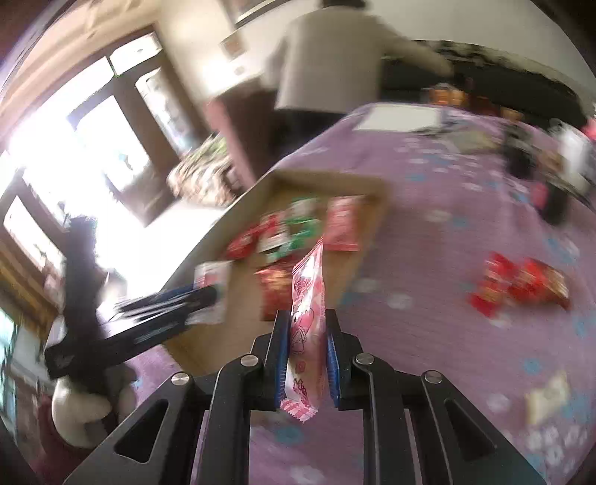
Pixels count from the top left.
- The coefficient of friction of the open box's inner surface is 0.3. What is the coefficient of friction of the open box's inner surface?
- The coefficient of friction of the open box's inner surface is 0.3.
- Could you check which is nearer to the camera, the pink packet at x=307, y=317 or the purple tablecloth at x=447, y=231?
- The pink packet
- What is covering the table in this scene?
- The table is covered with a purple cloth that has a pattern of small blue and white shapes.
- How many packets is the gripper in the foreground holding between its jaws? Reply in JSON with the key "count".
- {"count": 1}
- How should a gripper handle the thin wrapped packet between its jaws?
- It should squeeze gently and hold steadily, so that the wrapper doesn't tear and the contents aren't crushed.
